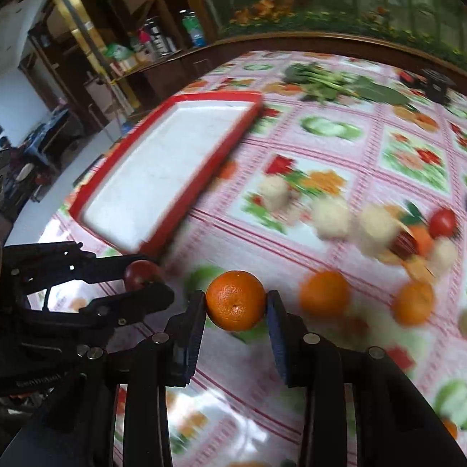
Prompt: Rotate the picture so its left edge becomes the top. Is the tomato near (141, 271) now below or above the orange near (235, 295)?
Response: above

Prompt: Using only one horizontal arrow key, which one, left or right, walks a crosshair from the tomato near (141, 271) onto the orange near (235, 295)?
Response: right

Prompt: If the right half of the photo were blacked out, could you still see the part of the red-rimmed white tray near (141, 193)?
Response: yes

